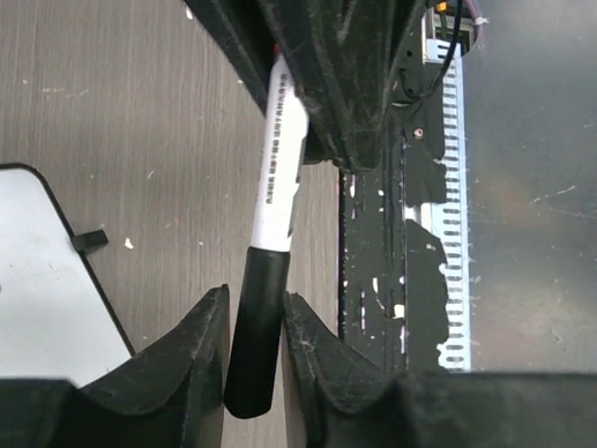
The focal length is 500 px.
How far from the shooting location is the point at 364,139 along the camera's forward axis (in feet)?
0.41

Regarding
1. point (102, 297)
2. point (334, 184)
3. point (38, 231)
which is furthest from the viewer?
point (334, 184)

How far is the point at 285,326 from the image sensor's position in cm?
11.5

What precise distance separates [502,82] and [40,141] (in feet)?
1.52

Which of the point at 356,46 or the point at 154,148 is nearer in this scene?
the point at 356,46

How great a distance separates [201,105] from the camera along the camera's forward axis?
464 millimetres

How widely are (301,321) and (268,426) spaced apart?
36.0 centimetres

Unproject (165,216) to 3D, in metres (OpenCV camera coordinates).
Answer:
(-0.119, -0.007, 0.440)

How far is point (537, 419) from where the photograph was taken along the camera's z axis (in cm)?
3.4

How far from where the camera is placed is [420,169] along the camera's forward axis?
1.654 feet

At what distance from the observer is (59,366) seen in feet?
1.09

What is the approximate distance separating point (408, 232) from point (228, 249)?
0.17 meters

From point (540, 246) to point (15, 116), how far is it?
1.700 feet

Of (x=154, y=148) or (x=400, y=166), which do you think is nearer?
(x=154, y=148)

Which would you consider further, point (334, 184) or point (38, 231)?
point (334, 184)

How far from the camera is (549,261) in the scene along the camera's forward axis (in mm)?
525

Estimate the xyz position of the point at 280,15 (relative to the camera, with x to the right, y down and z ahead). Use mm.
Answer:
(-4, -43, 104)

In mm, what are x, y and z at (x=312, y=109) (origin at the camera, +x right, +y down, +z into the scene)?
(3, -27, 118)

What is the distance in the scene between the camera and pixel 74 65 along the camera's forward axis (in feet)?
1.44

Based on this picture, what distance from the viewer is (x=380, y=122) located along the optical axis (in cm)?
13.1

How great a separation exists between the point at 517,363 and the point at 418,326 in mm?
109

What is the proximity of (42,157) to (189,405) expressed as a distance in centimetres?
41.5

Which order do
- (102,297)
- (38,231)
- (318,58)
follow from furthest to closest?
(102,297) > (38,231) > (318,58)
